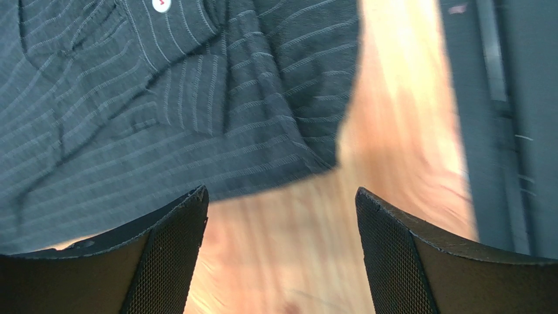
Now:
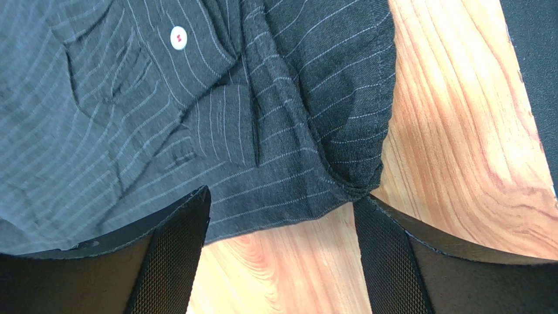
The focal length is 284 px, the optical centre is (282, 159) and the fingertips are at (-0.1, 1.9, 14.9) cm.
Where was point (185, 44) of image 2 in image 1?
[167, 7]
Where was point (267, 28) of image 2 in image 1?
[252, 7]
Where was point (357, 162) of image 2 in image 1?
[317, 138]
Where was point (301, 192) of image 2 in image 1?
[267, 162]
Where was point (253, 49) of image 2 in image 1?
[235, 24]
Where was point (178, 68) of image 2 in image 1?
[156, 30]
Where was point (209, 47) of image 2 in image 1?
[193, 14]
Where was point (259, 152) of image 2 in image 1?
[226, 122]
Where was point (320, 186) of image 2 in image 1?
[292, 154]
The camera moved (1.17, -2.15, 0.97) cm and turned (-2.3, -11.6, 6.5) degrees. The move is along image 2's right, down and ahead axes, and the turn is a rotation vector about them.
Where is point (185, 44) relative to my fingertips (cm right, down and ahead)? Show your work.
Match in image 1: (167, 7)
Lens distortion: small
Without the rotation = (167, 7) rotated by (2.3, 11.6, -6.5) degrees = (212, 13)
Shift in y = 13 - 44 = -31 px
Pixels from centre = 13 - 159 = -146 px
Depth = (focal length × move down - pixels from centre × move ahead) / shift = (284 × (-2.15) - (-146) × 0.97) / (-31) = (-610.6 - (-141.62)) / (-31) = -468.98 / (-31) = 15.1 cm
Right of the camera ≈ -5.3 cm
Down from the camera ≈ -6.2 cm
Offset = (right, down, depth) - fingertips = (-5.3, -6.2, 15.1) - (-0.1, 1.9, 14.9) = (-5.2, -8.1, 0.2) cm
Would closing now pinch that exact spot? no
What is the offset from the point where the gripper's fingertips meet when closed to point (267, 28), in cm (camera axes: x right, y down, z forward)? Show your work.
Match in image 1: (252, 7)
Lens distortion: small
Without the rotation = (252, 7) rotated by (2.3, 11.6, -6.5) degrees = (292, -6)
Shift in y = -6 - 28 = -34 px
Pixels from centre = -6 - 159 = -165 px
Depth = (focal length × move down - pixels from centre × move ahead) / shift = (284 × (-2.15) - (-165) × 0.97) / (-34) = (-610.6 - (-160.05)) / (-34) = -450.55 / (-34) = 13.3 cm
Right of the camera = (x - centre x) × depth / focal length = (267 - 282) × 13.3 / 284 = -0.7 cm
Down from the camera = (y - centre y) × depth / focal length = (28 - 159) × 13.3 / 284 = -6.1 cm
Offset = (right, down, depth) - fingertips = (-0.7, -6.1, 13.3) - (-0.1, 1.9, 14.9) = (-0.6, -8.0, -1.6) cm
Would closing now pinch that exact spot? no
